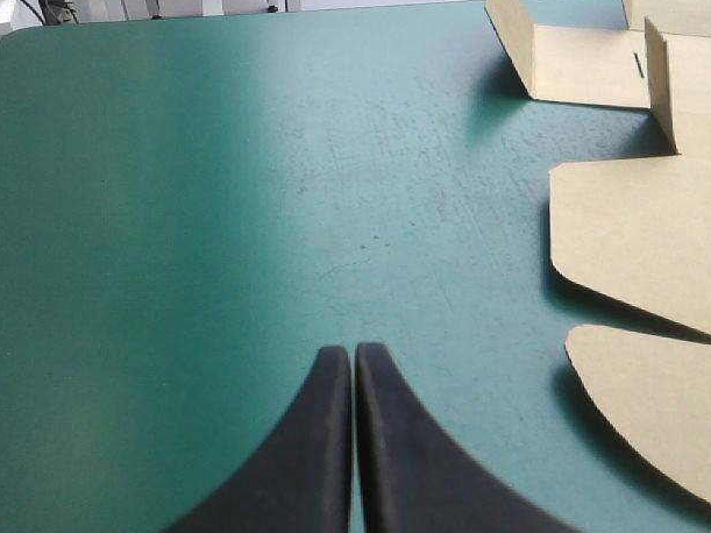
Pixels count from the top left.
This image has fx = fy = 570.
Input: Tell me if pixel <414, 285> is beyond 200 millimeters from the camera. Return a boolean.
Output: true
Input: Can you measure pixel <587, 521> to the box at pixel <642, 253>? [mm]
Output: 197 millimeters
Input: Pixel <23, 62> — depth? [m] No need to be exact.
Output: 0.62 meters
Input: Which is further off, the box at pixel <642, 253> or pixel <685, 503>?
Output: the box at pixel <642, 253>
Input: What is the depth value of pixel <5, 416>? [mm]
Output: 312 millimeters
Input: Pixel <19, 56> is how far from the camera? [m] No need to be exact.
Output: 0.63 meters
